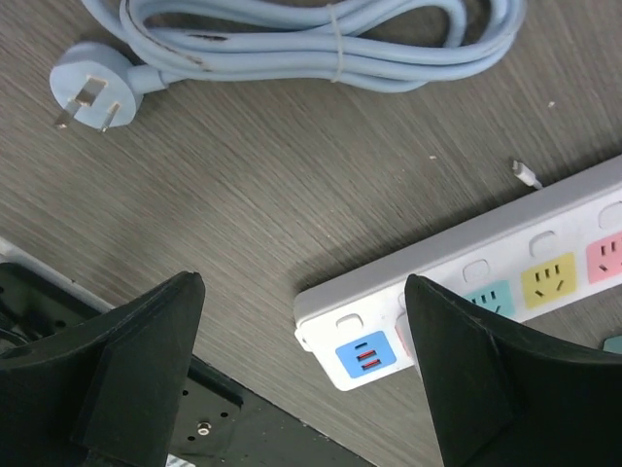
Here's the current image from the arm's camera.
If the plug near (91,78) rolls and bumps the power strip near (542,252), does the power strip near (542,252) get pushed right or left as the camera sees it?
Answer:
Right.
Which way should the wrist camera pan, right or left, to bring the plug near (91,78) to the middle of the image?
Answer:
Left.
